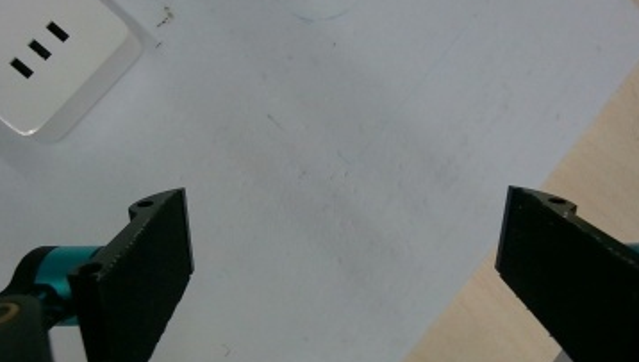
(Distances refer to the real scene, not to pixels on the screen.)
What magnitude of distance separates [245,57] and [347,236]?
0.450 ft

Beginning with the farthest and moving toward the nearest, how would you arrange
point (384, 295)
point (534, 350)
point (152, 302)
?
1. point (534, 350)
2. point (384, 295)
3. point (152, 302)

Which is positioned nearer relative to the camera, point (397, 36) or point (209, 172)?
point (209, 172)

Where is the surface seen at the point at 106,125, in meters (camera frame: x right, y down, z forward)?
(-0.134, -0.035, 0.237)

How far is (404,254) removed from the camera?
0.274 metres

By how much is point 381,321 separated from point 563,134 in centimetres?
19.4

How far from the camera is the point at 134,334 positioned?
0.230 ft

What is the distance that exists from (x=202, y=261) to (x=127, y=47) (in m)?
0.138

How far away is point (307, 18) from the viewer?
0.261 m

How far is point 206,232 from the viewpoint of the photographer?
0.248 meters

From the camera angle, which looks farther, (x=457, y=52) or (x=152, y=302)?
(x=457, y=52)

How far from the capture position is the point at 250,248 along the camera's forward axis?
0.254 metres

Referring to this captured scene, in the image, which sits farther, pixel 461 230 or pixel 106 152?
pixel 461 230

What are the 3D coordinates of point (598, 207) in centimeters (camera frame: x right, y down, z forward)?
(21.5, 2.1, 30.6)

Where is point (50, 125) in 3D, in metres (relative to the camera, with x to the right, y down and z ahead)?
(-0.154, -0.032, 0.214)

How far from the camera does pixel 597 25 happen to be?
299 millimetres

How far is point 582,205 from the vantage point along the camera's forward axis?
303 millimetres

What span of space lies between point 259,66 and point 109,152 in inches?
4.33

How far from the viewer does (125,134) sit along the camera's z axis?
0.240m

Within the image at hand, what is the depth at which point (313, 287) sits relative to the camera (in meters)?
0.262

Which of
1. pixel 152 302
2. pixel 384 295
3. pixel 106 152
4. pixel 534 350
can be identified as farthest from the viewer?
pixel 534 350

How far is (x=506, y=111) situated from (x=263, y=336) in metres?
0.234

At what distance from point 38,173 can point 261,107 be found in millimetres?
143
